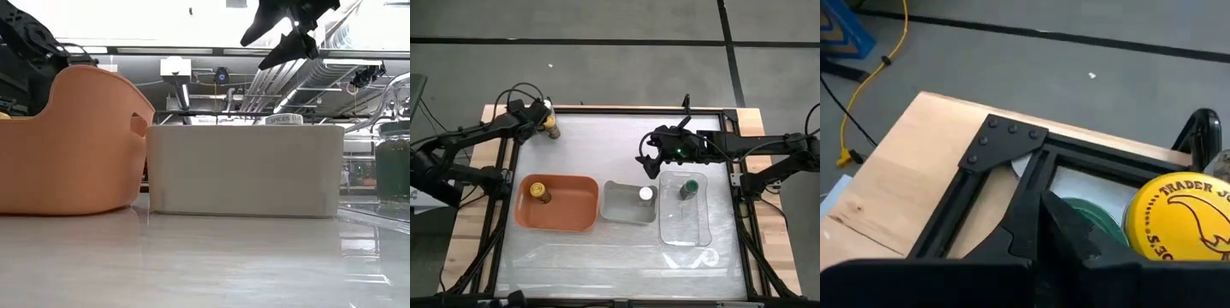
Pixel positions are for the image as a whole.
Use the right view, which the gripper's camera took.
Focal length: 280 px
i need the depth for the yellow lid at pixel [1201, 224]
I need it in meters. approximately 0.103 meters
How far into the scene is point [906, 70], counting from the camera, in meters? approximately 1.700 meters
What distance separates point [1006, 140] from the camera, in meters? approximately 0.246 meters
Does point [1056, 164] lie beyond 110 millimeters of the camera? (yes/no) yes
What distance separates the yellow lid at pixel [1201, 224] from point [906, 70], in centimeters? approximately 187.0 centimeters
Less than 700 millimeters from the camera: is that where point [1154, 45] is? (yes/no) no
